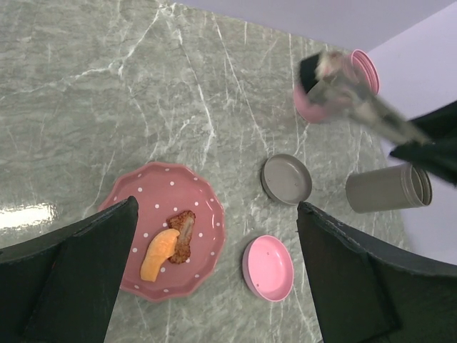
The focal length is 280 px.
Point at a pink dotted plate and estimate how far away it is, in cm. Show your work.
Position in the image: (166, 189)
Opposite edges: (148, 164), (184, 295)
Apparent span = √((184 - 148)² + (295 - 164)²) = 136 px
Physical span ≈ 19.5 cm
Distance = focal length × physical span / apparent span = 280 × 19.5 / 136 = 40.1 cm
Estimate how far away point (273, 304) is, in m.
0.512
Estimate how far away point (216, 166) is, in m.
0.503
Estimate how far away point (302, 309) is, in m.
0.549
